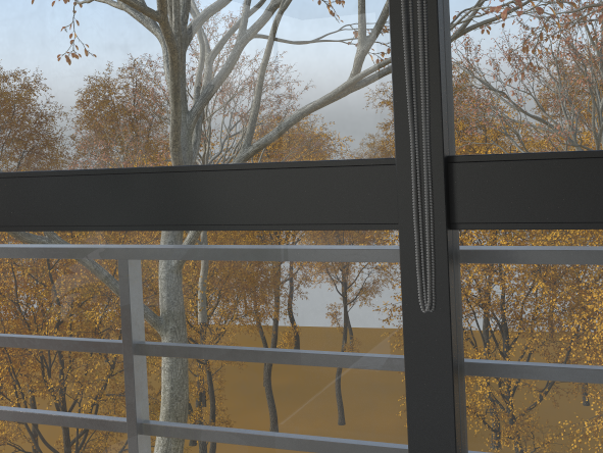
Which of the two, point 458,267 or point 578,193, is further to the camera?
point 458,267

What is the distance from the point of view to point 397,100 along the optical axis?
3.74 ft

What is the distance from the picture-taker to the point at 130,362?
4940mm

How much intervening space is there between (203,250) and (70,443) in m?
33.4

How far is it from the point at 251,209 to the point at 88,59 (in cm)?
231

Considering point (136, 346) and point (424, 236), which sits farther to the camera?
point (136, 346)

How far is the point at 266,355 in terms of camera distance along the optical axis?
4716 millimetres

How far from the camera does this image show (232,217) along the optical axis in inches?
49.8

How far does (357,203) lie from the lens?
120cm

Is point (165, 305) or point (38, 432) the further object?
point (38, 432)

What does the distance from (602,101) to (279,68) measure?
98.1ft

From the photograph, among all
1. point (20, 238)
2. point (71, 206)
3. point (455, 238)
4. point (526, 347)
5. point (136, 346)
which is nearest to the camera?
point (71, 206)

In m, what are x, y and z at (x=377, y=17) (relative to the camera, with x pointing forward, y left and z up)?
(3.06, -0.26, 0.71)

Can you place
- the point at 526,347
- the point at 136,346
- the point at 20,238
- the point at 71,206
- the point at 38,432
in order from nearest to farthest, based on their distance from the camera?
the point at 71,206 < the point at 136,346 < the point at 20,238 < the point at 38,432 < the point at 526,347

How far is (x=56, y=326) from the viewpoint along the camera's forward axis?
120 ft

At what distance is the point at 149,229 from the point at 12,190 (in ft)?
0.82

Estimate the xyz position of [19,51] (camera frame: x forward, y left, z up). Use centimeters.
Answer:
(343, 109, 68)

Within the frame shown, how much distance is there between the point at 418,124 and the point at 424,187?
0.08 meters

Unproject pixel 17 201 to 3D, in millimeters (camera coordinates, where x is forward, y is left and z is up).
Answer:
(1397, 444, 39)

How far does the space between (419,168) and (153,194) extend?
0.40 meters

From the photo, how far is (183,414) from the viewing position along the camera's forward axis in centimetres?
1403

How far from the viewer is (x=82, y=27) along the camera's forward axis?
3360 mm

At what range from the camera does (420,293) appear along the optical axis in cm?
116
